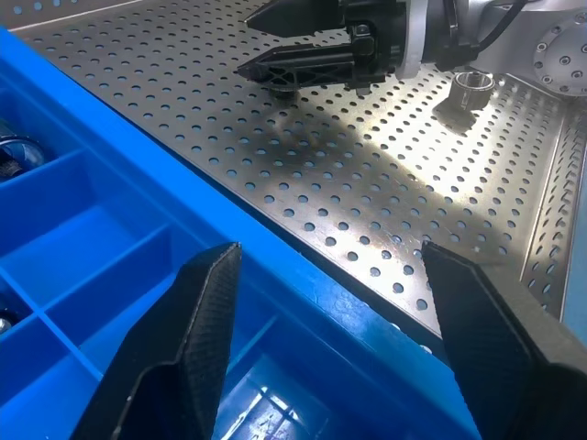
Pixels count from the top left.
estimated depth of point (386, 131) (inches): 11.8
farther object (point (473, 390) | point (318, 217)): point (318, 217)
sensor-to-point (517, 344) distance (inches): 2.5
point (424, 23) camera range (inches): 8.4
